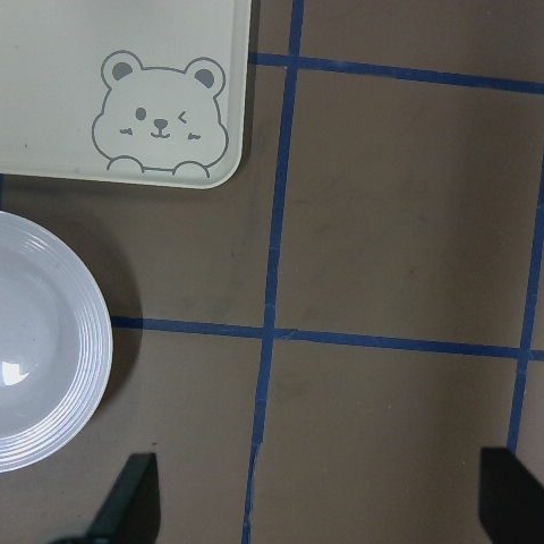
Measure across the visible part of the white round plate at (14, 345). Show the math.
Actual span ≈ 21.6 cm
Edges: (11, 214), (11, 469)
Span in the image = 469 - 214 = 255 px
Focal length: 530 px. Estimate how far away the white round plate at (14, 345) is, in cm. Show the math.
Depth = focal length × actual span / span in the image = 530 × 21.6 / 255 = 44.9 cm
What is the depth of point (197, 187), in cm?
45.5
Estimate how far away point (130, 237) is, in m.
0.464
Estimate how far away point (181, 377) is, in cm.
47.7
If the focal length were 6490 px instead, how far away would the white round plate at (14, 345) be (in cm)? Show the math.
Depth = focal length × actual span / span in the image = 6490 × 21.6 / 255 = 549.7 cm
